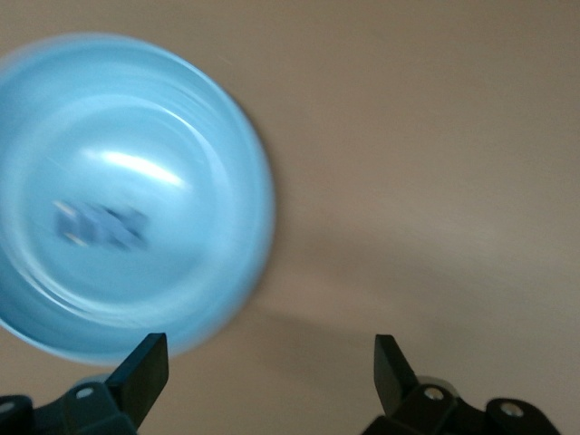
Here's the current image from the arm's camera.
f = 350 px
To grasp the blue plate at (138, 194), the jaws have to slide left.
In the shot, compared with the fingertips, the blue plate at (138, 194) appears higher.
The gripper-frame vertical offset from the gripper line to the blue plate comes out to 7.4 centimetres up.
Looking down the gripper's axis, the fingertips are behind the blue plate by 7.4 centimetres.
